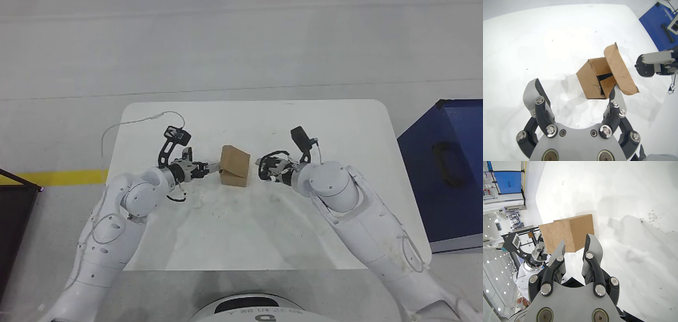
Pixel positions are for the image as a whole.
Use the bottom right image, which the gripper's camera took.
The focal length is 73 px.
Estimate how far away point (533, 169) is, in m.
1.888
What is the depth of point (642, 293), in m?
0.156
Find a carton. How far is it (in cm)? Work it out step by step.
Position in the image: (568, 233)
Edges: (564, 218), (571, 252)
Apparent size = √((571 − 564)² + (252 − 218)²) = 35 px
True size ≈ 7.9 cm
Depth = focal length × true size ÷ apparent size = 73 × 7.9 ÷ 35 = 16.5 cm
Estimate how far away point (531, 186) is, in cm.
246.8
